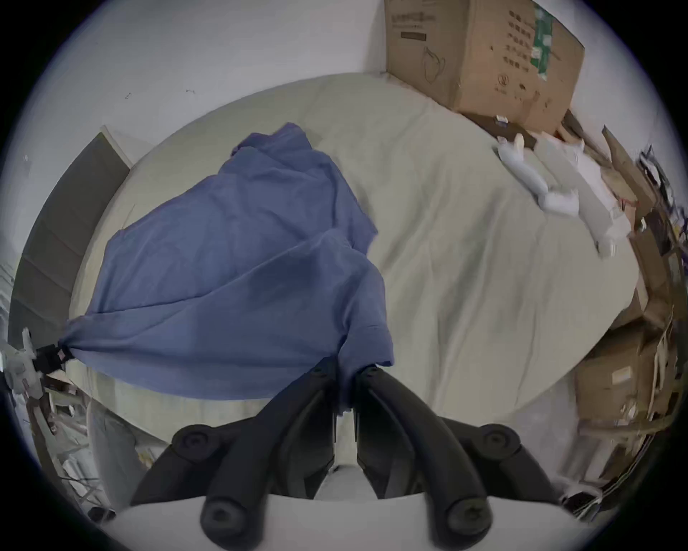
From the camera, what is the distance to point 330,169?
0.806 feet

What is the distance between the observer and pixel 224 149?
34.5cm

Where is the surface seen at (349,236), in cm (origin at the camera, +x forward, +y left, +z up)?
(20.5, -0.6, 4.0)

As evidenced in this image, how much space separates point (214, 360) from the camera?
15.7cm

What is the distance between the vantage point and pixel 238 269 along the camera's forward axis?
0.192 meters

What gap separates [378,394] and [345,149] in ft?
1.071

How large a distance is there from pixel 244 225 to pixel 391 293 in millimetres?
182

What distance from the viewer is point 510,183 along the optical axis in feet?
0.784

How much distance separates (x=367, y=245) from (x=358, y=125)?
0.285 m

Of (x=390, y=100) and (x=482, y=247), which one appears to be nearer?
(x=482, y=247)

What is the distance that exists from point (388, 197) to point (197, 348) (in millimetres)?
271

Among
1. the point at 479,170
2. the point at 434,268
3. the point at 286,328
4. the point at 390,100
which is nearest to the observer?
the point at 286,328

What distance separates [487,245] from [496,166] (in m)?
0.201

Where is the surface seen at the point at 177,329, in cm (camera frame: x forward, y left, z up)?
(16.5, 17.7, -5.7)

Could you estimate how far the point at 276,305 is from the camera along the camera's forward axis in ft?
0.563

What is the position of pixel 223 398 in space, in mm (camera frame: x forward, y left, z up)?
(146, 113, -114)

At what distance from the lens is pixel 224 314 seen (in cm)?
17.0

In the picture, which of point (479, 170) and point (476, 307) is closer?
point (476, 307)

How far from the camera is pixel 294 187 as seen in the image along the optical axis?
239mm

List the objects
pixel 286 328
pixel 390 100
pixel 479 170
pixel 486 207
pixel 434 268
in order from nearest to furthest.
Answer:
1. pixel 286 328
2. pixel 434 268
3. pixel 486 207
4. pixel 479 170
5. pixel 390 100

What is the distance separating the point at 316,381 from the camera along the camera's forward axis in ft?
0.259

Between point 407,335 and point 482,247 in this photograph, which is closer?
point 407,335

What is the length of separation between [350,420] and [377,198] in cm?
23.5
